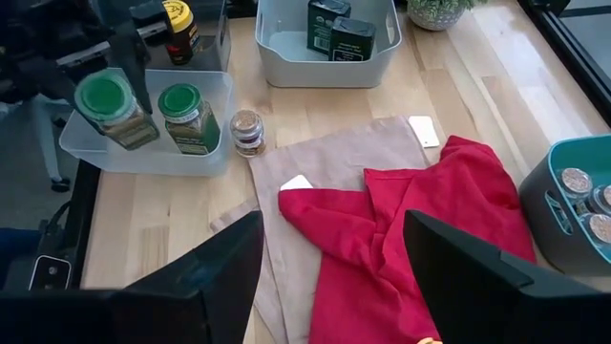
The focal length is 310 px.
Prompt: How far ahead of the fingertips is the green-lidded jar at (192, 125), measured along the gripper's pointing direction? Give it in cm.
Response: 22.9 cm more.

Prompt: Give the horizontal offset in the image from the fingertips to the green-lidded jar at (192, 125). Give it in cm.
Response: Estimate: 13.1 cm left.

